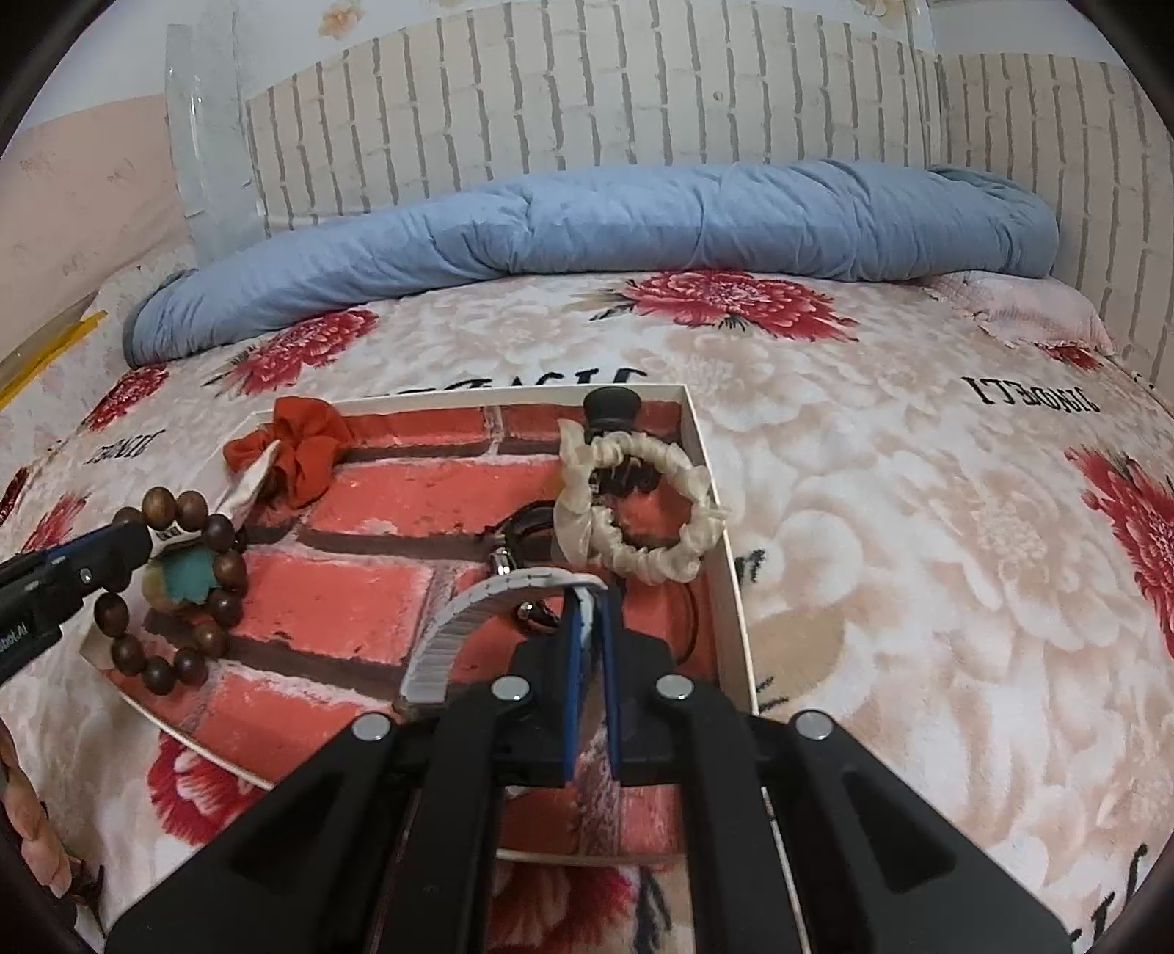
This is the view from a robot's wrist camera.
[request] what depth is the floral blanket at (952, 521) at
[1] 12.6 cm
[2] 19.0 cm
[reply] [2] 19.0 cm
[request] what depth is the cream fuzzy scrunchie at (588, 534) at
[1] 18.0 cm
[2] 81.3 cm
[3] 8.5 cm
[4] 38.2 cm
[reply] [1] 18.0 cm
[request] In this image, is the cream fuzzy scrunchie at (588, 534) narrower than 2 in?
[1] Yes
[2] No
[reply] [2] No
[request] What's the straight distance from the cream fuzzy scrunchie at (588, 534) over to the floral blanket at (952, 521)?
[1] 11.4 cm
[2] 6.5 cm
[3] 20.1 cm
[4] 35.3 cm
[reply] [3] 20.1 cm
